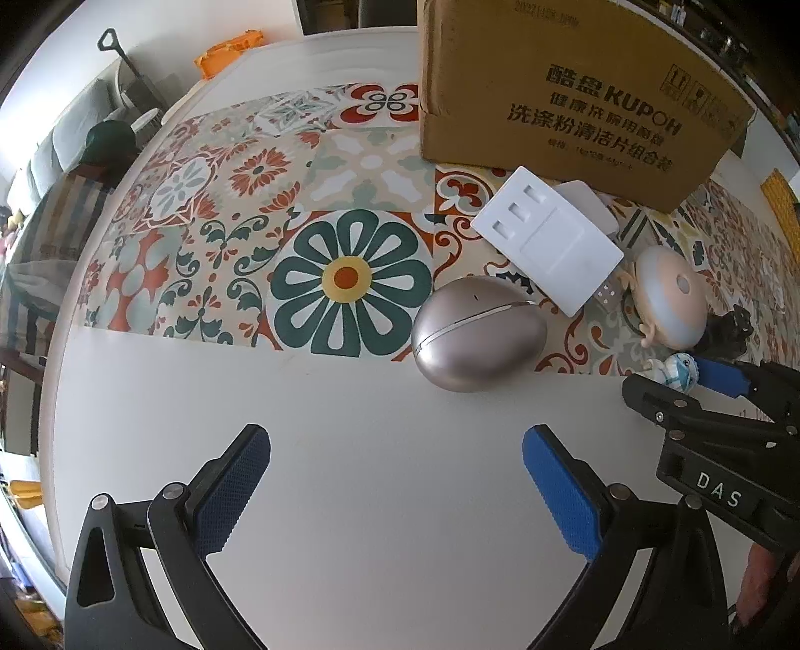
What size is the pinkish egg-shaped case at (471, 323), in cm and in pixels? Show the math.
Actual size ≈ 4.8 cm
Endpoints: (450, 283), (501, 380)
Apparent size = √((501 − 450)² + (380 − 283)²) = 110 px
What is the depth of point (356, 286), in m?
0.163
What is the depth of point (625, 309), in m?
0.154
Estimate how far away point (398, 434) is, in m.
0.140
